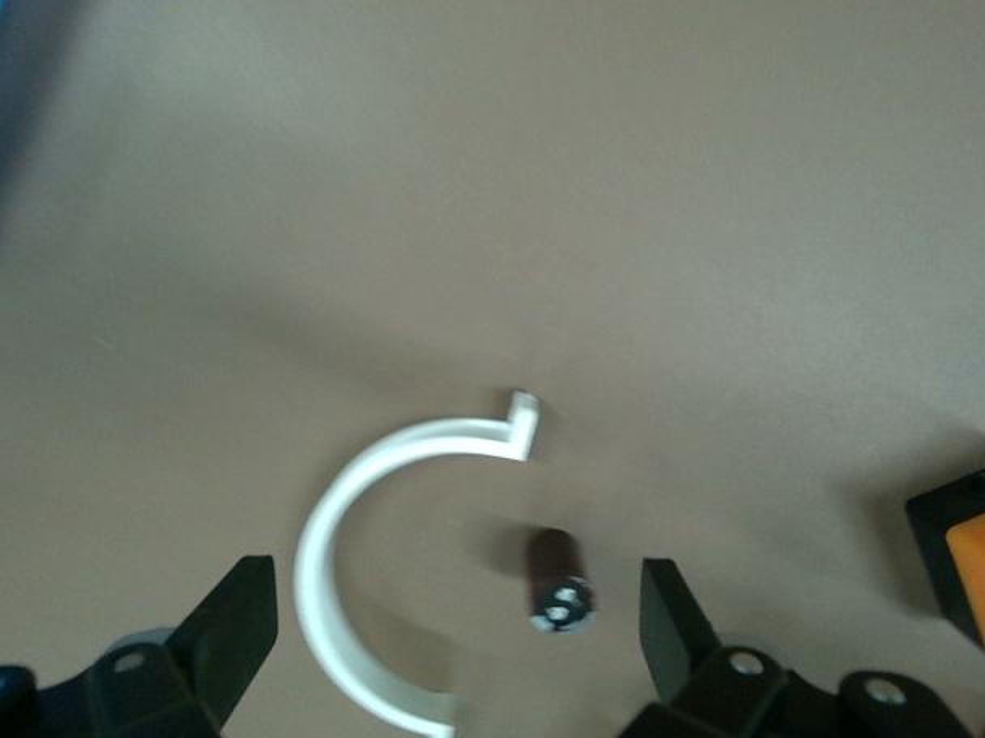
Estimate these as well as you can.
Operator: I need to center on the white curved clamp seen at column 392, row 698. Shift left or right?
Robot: left
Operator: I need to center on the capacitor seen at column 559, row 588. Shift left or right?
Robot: right
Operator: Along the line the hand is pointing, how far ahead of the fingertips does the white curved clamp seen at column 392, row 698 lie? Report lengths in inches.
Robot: 5.7
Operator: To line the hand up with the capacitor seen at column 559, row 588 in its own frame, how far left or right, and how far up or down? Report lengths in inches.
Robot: right by 1.5; down by 1.9
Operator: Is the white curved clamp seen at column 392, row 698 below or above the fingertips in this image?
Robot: below
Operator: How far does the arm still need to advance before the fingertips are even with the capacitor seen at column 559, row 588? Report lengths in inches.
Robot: 4.0
